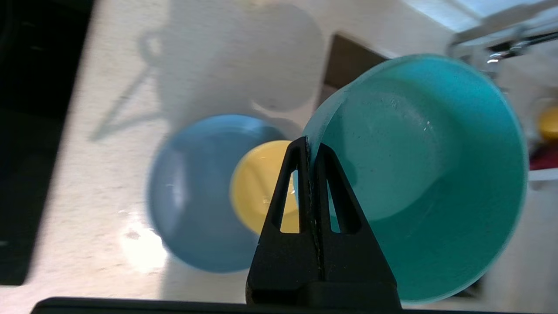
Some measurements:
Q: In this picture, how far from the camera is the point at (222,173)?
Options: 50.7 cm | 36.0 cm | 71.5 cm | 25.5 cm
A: 36.0 cm
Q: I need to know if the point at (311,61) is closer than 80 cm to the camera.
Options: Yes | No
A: Yes
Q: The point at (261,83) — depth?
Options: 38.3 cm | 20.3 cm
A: 38.3 cm
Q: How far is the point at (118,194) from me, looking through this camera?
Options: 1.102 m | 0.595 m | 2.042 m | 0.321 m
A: 0.321 m
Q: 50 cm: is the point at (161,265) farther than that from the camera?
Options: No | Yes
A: No
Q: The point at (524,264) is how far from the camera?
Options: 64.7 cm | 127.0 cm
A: 64.7 cm
